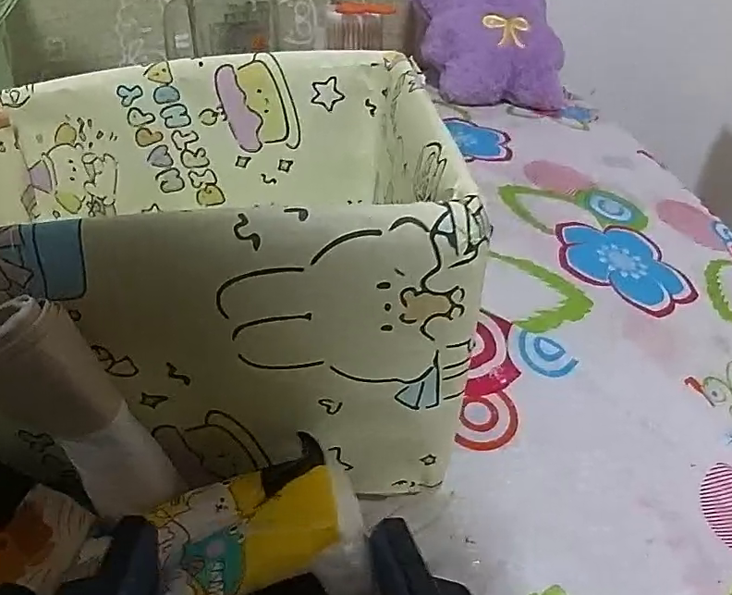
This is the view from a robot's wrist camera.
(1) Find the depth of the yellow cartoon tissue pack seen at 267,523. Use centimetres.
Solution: Maybe 10.2 centimeters.
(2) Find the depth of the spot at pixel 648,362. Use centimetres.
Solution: Maybe 22.2 centimeters.
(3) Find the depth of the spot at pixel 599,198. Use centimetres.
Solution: Maybe 34.5 centimeters.
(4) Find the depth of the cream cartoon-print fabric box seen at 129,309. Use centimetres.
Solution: Maybe 11.2 centimeters.
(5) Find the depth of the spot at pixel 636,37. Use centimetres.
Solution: Maybe 59.9 centimeters.
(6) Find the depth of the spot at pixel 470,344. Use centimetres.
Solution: Maybe 12.8 centimeters.
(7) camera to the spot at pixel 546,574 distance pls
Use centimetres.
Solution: 14.7 centimeters or so.
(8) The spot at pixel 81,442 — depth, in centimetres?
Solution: The camera is 11.3 centimeters from the spot at pixel 81,442.
